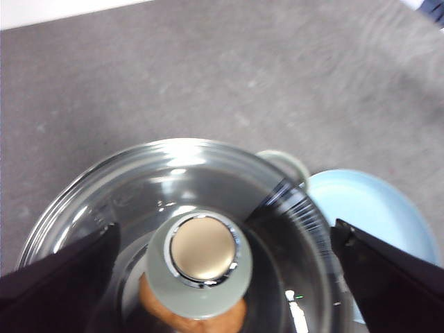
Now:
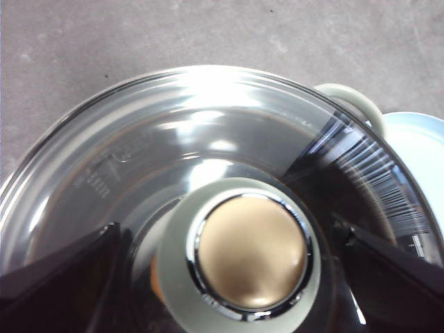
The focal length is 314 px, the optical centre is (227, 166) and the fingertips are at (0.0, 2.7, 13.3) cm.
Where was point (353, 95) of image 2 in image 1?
[286, 158]
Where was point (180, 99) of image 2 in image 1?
[164, 161]
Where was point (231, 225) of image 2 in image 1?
[191, 233]
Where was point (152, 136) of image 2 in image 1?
[143, 187]
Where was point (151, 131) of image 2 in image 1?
[142, 183]
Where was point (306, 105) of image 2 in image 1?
[251, 165]
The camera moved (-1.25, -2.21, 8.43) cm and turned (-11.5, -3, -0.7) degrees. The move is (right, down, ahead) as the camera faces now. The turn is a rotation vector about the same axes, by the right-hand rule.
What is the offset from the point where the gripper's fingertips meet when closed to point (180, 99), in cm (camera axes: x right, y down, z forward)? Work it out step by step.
Match in image 1: (164, 161)
Lens distortion: small
Without the rotation = (164, 161) rotated by (11.5, 3, 0.7) degrees = (180, 97)
Parallax in y = 97 - 99 = -2 px, too small to triangulate
Estimated depth ≈ 19.5 cm
Right of the camera = (x - centre x) · depth / focal length = (180 - 227) · 19.5 / 314 = -2.9 cm
Down from the camera = (y - centre y) · depth / focal length = (99 - 166) · 19.5 / 314 = -4.2 cm
Offset = (right, down, depth) - fingertips = (-2.9, -4.2, 19.5) - (0.0, 2.7, 13.3) = (-2.9, -6.9, 6.2) cm
Between the fingers? no
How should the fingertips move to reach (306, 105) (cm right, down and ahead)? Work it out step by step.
Match in image 1: (251, 165)
Lens distortion: small
Without the rotation = (251, 165) rotated by (11.5, 3, 0.7) degrees = (269, 101)
Parallax in x = 269 - 306 = -37 px
Pixels from centre = 269 - 227 = 42 px
Depth = (focal length · move right - pixels from centre · move ahead) / parallax = (314 · (-1.25) - 42 · 8.43) / (-37) = (-392.5 - 354.06) / (-37) = -746.56 / (-37) = 20.2 cm
Right of the camera = (x - centre x) · depth / focal length = (306 - 227) · 20.2 / 314 = 5.1 cm
Down from the camera = (y - centre y) · depth / focal length = (105 - 166) · 20.2 / 314 = -3.9 cm
Offset = (right, down, depth) - fingertips = (5.1, -3.9, 20.2) - (0.0, 2.7, 13.3) = (5.1, -6.6, 6.9) cm
Between the fingers? no
